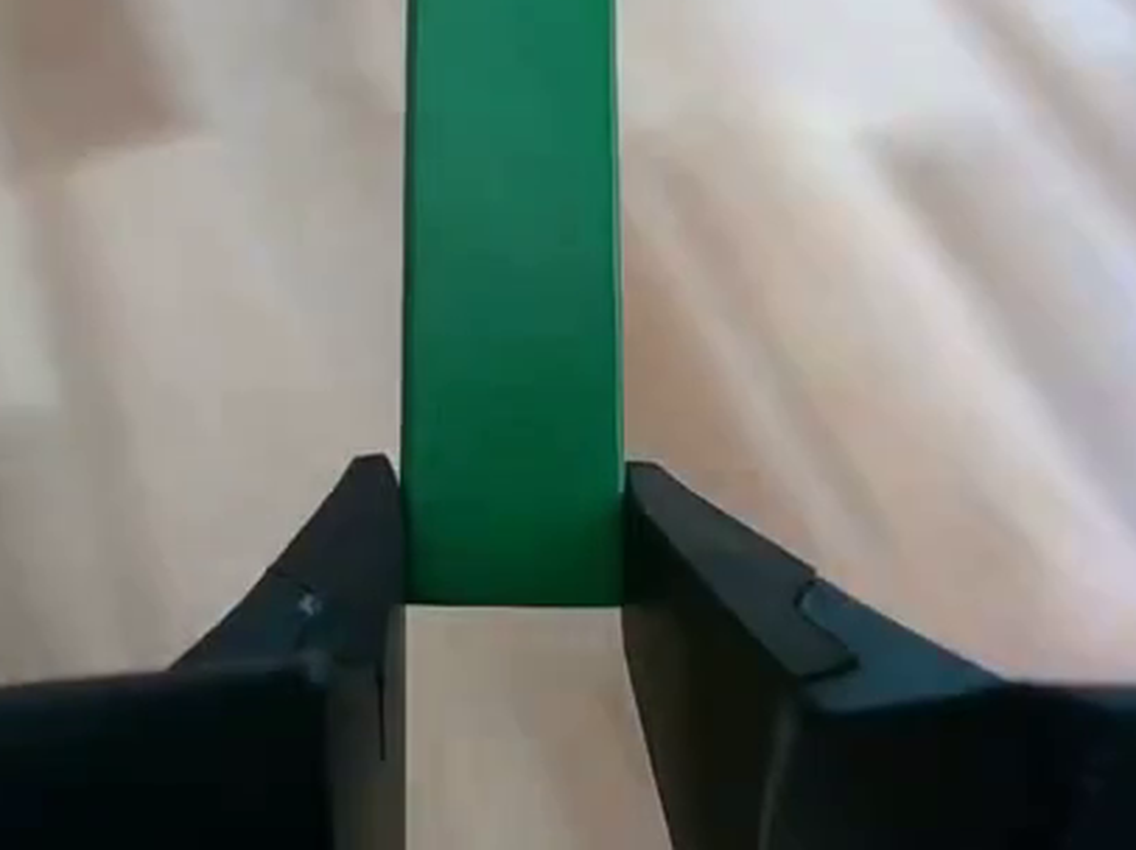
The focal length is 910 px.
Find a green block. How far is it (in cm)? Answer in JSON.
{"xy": [510, 308], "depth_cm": 9.5}
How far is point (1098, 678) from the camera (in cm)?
15.9
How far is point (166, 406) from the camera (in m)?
0.17
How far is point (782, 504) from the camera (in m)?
0.17
